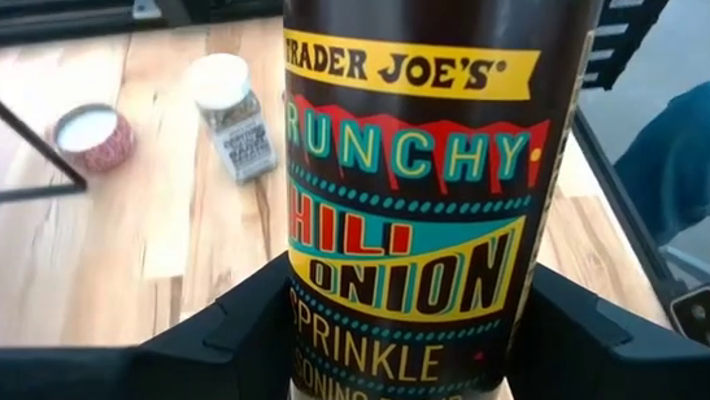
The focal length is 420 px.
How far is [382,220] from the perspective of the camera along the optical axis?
62 millimetres

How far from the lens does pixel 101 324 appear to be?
12.64 inches

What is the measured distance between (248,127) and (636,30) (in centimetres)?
56.5

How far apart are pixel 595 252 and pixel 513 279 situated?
1.042 feet

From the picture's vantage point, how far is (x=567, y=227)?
1.149 feet

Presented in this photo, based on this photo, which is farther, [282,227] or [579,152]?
[579,152]

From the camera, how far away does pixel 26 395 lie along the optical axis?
0.119 feet

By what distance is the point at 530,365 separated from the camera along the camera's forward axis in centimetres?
7.9

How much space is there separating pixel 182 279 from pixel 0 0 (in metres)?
0.474

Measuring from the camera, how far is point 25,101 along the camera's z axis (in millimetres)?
447

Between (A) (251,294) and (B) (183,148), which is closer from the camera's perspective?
(A) (251,294)

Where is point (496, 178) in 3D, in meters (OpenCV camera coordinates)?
(0.020, -0.003, 0.059)

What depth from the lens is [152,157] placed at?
1.322 ft

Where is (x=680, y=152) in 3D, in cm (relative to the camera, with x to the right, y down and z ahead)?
(42.9, -6.3, 54.2)

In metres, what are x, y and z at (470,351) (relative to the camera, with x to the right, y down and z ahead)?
(0.020, 0.026, 0.071)

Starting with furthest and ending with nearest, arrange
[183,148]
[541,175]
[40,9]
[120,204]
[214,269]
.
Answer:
[40,9]
[183,148]
[120,204]
[214,269]
[541,175]

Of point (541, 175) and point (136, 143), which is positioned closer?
point (541, 175)

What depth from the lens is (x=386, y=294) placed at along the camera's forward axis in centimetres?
6.6

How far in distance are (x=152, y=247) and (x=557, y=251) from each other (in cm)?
33.5

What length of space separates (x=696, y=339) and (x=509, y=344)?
0.961 feet

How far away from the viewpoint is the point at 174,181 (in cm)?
38.8

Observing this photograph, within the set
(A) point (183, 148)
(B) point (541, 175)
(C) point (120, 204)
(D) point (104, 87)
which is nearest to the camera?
(B) point (541, 175)
